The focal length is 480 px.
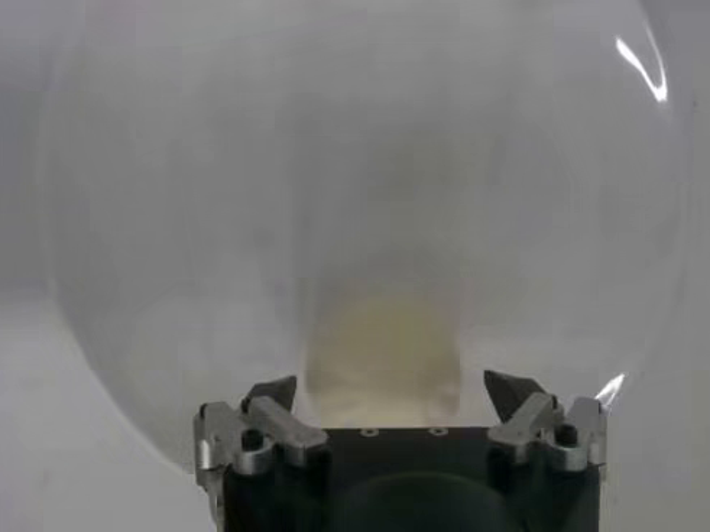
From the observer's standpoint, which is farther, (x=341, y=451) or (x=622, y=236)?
(x=622, y=236)

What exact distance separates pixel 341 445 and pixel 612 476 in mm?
219

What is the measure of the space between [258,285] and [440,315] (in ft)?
0.306

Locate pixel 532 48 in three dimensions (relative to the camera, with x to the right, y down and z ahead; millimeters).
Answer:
(89, -109, 237)

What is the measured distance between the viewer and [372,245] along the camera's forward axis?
0.237 meters

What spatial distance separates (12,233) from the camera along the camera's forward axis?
0.209m

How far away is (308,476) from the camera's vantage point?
0.144 metres

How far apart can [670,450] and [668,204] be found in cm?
15.9

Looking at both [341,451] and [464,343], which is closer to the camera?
[341,451]

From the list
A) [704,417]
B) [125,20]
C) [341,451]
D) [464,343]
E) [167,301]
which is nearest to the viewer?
[341,451]

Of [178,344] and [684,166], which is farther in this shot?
[684,166]

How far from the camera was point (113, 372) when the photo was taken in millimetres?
215

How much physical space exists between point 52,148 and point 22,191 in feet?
0.093

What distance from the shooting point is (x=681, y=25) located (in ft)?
0.866

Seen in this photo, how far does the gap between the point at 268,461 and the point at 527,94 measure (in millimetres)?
210

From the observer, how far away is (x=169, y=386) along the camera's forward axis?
0.217 meters

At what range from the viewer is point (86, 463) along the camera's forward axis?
223 mm

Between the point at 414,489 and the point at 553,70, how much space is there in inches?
8.32

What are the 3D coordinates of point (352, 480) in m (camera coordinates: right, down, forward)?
(-0.001, 0.063, 0.139)

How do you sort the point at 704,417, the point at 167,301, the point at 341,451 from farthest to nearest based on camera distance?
the point at 704,417, the point at 167,301, the point at 341,451

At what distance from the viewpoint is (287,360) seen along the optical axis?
0.762 ft

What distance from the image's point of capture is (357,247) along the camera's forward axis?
0.236 metres

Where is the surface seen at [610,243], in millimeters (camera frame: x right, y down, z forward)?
(140, -12, 256)
